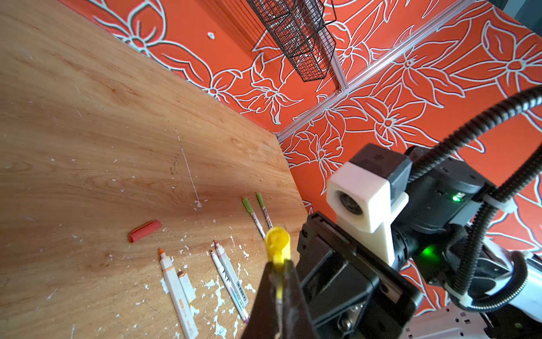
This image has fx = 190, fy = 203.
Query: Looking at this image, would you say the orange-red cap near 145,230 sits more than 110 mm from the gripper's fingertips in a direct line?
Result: Yes.
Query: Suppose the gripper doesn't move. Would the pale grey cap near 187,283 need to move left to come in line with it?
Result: No.
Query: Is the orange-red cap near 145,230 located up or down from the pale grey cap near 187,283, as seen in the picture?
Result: Up.
